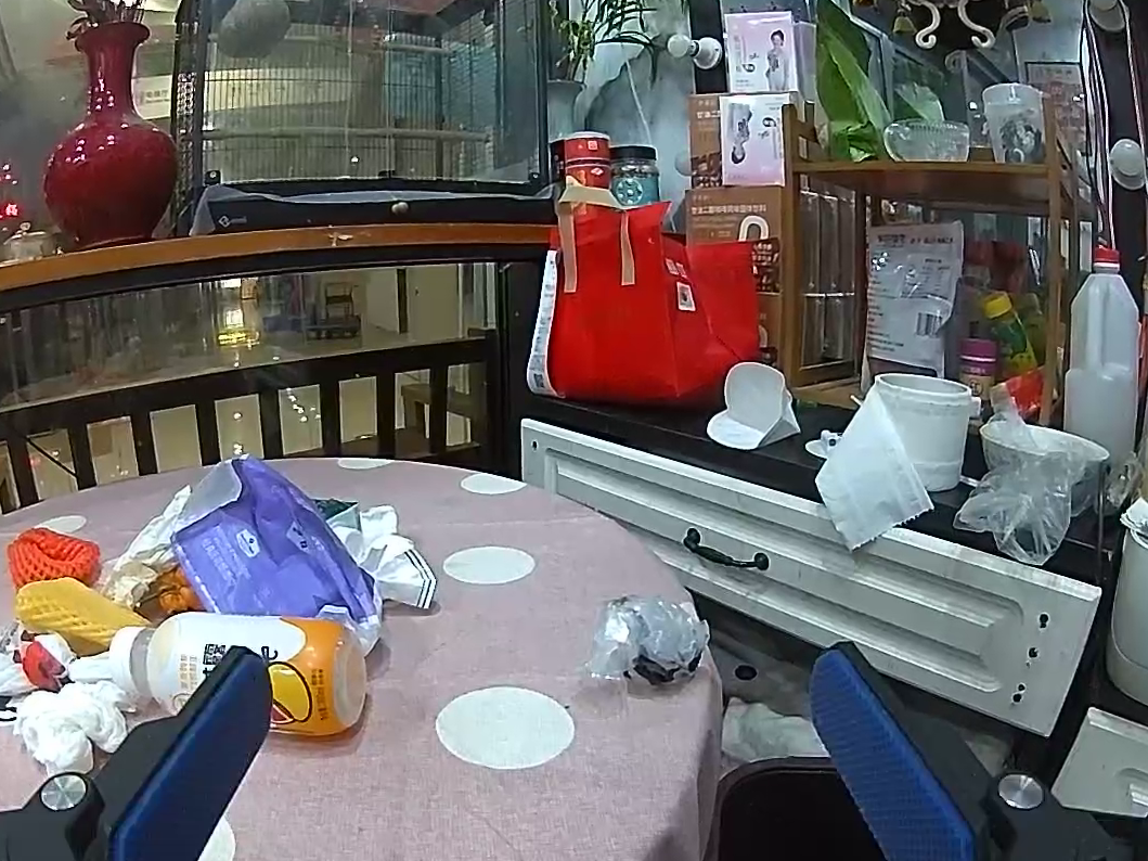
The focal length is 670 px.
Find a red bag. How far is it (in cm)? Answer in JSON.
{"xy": [647, 318], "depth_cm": 79.4}
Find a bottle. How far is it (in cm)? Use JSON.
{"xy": [1105, 312], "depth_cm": 49.1}
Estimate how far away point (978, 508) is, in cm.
45.2
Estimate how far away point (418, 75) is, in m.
0.966
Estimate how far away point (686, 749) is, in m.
0.302
